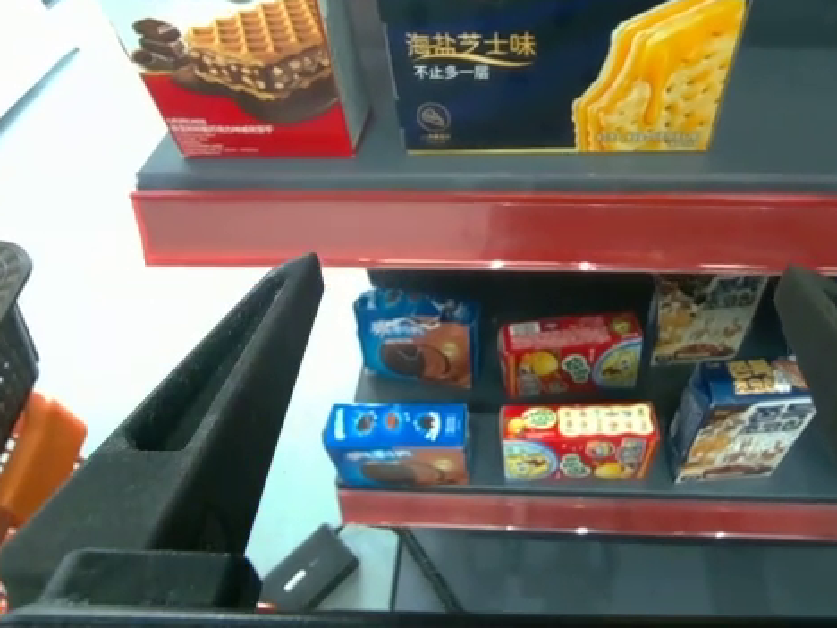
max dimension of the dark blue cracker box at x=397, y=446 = 127 millimetres
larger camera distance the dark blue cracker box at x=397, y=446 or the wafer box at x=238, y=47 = The dark blue cracker box
